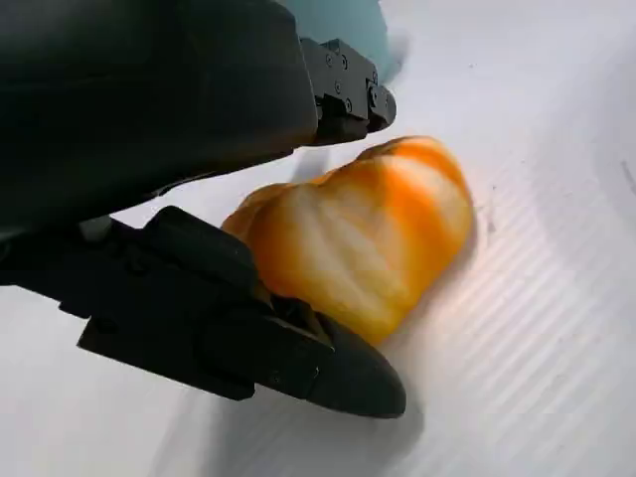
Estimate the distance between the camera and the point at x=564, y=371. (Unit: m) 0.100 metres
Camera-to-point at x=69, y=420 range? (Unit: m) 0.201 metres
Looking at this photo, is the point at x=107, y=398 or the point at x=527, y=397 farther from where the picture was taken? the point at x=107, y=398
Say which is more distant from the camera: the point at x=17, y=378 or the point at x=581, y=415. the point at x=17, y=378
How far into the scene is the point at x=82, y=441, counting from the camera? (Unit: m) 0.184 metres
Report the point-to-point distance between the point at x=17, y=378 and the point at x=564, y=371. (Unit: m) 0.325 metres
